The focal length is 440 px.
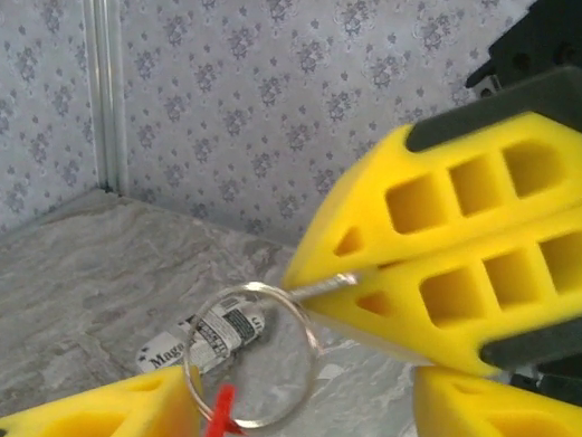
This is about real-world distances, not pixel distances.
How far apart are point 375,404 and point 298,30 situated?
527 mm

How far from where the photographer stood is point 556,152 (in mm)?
82

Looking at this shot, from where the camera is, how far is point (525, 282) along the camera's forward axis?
8.1 cm

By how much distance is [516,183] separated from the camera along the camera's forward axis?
3.52 inches

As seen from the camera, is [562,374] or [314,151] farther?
[314,151]

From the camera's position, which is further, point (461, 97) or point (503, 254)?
point (461, 97)

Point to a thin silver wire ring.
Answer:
(247, 287)

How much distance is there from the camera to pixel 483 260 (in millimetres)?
86

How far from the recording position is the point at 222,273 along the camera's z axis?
0.646 meters

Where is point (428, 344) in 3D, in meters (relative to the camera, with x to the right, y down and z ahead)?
(0.026, 0.024, 0.082)

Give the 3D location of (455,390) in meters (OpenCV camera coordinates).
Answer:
(0.029, 0.030, 0.075)

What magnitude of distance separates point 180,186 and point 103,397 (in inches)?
31.60

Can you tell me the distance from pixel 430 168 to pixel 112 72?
2.662 ft

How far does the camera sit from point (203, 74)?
0.739m

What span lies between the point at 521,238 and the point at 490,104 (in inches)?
1.04

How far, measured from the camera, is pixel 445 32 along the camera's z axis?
60.0 centimetres

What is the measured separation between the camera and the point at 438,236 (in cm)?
8.2

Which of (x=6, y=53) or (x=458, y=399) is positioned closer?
(x=458, y=399)
